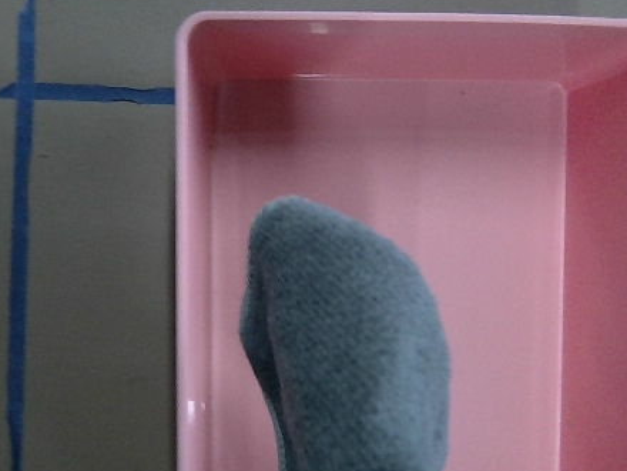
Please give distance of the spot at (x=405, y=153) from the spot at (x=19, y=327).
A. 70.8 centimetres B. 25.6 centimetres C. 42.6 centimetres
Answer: B
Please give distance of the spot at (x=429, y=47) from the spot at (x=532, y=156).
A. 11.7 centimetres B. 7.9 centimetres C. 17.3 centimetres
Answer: A
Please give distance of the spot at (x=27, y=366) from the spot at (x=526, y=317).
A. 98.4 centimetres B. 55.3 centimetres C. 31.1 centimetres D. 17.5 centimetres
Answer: C
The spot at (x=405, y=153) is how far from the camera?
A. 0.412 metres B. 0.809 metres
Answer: A
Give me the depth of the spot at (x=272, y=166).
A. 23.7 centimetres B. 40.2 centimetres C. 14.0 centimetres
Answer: B
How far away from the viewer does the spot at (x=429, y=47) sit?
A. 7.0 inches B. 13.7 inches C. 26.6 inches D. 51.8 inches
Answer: B
